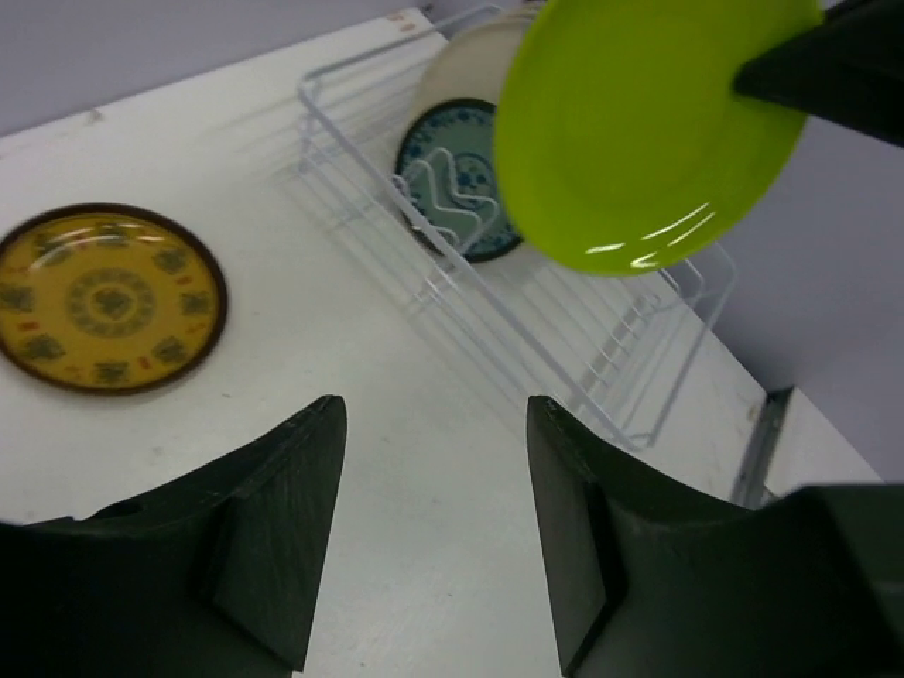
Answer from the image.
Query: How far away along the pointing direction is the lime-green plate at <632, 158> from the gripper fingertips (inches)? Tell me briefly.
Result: Looks like 5.8 inches.
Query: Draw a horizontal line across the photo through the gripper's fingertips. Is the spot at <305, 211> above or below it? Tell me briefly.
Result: In the photo, the spot at <305, 211> is above the gripper's fingertips.
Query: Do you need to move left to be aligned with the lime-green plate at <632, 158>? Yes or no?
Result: no
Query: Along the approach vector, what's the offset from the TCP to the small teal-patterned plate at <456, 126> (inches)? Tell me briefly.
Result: 15.4 inches in the pointing direction.
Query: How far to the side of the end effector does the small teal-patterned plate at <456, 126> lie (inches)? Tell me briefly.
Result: About 0.3 inches right.
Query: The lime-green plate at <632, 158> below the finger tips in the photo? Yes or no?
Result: No.
